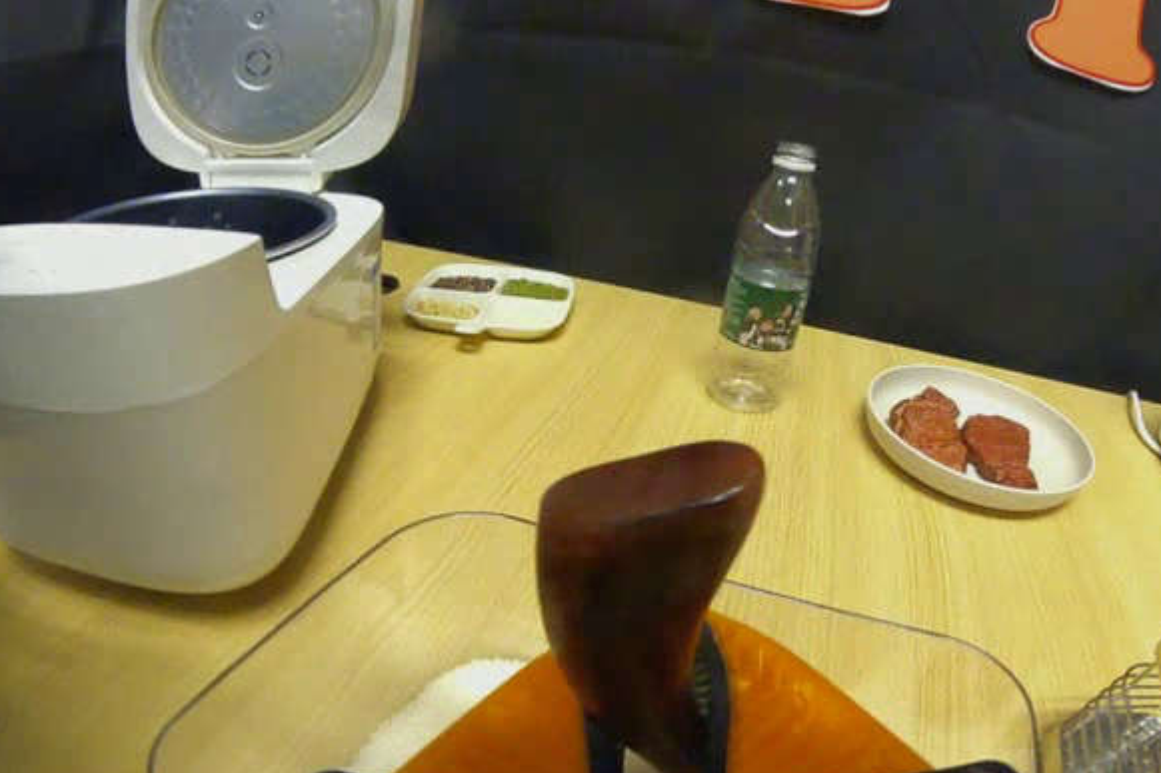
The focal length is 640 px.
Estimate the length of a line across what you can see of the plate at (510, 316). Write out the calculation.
Actual size ≈ 16.5 cm
Edges: (407, 293), (573, 307)
Size in the image = √((573 - 407)² + (307 - 293)²) = 167 px
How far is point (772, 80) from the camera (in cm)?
59.6
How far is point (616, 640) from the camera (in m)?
0.081
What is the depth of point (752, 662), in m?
0.116
